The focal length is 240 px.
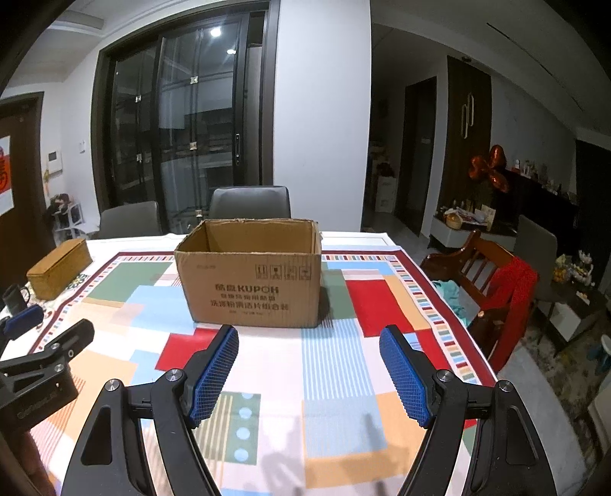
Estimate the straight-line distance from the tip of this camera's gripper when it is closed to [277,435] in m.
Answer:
0.209

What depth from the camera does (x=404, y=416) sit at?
0.250 meters

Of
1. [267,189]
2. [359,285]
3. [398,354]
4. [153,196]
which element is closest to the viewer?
[398,354]

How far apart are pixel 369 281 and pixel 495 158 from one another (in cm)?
270.1

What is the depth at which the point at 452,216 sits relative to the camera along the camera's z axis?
202.1 centimetres

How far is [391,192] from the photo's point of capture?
11.391ft

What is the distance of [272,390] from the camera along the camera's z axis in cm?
29.3

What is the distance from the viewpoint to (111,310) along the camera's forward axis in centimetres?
39.4

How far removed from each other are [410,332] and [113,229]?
119.6 cm

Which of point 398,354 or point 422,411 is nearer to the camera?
point 422,411

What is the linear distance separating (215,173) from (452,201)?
94.95 inches

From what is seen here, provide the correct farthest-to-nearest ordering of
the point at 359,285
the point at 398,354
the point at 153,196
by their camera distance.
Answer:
the point at 153,196 > the point at 359,285 > the point at 398,354

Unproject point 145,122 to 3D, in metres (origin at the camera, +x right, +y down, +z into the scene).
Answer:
(-1.252, -1.073, 1.235)

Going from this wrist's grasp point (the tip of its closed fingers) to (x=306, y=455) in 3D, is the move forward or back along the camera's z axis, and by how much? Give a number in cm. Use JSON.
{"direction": "forward", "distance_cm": 8.0}

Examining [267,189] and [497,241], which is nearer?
[267,189]

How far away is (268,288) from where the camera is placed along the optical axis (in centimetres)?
35.6

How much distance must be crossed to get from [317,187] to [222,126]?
2.608 ft

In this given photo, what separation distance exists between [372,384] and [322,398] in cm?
7.7

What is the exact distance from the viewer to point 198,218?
5.418ft

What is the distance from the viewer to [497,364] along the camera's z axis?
1.707 feet

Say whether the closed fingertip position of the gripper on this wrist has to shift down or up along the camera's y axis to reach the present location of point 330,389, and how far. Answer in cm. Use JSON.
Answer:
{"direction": "down", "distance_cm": 14.2}

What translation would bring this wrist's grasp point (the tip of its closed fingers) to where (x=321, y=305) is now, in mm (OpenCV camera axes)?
(24, 49, 340)

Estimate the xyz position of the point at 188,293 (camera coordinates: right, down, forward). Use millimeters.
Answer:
(-205, 52, 362)

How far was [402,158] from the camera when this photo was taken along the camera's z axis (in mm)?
3074

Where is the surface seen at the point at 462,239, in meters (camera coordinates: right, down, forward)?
(1.573, -0.240, 2.047)

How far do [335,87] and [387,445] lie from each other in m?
1.598

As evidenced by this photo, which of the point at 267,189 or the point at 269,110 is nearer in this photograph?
the point at 267,189
